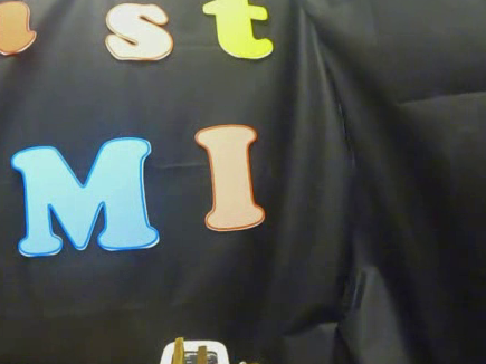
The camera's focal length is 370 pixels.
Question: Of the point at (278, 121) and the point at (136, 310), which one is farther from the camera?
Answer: The point at (278, 121)

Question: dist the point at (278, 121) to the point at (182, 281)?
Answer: 55.8 centimeters

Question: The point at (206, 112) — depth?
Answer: 92.0 centimeters

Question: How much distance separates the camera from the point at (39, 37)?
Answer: 77.5 centimeters

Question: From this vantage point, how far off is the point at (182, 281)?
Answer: 84.7 centimeters

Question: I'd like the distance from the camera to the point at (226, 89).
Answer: 94.9 centimeters

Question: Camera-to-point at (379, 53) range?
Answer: 84.0 centimeters

